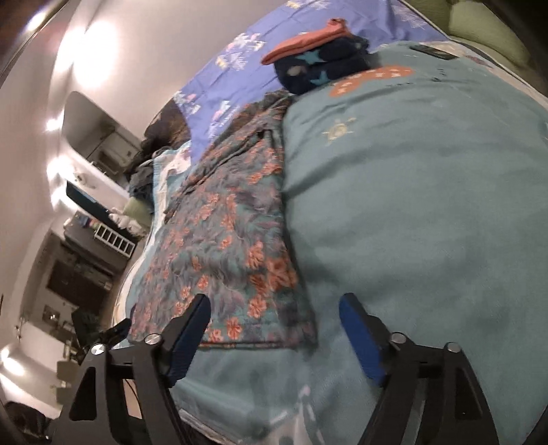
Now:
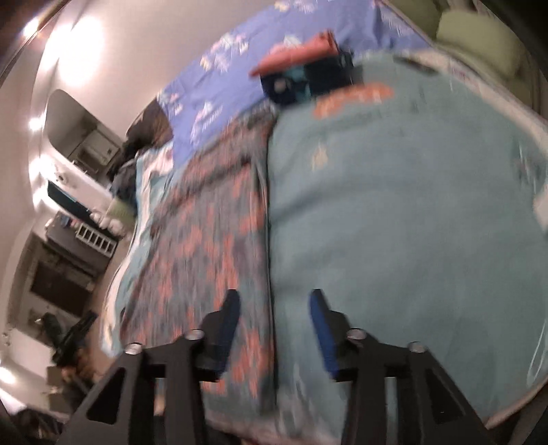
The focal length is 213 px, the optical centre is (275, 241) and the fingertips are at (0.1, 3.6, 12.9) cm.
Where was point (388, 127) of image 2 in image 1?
[410, 99]
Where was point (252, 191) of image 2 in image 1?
[267, 161]
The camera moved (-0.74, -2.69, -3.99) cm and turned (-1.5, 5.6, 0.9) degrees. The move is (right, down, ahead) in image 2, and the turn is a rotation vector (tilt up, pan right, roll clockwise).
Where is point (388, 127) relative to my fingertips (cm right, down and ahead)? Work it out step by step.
Match in image 1: (410, 99)
Lens distortion: too large to triangulate
Depth ≈ 20.0 cm
Right of the camera ≈ 13.6 cm
Down from the camera ≈ -13.6 cm
From the fingertips = (right, down, depth) − fingertips = (13.6, -13.6, 20.0) − (0.1, 3.6, 12.9) = (13.5, -17.2, 7.1) cm
Would the fingertips close on that exact spot? no
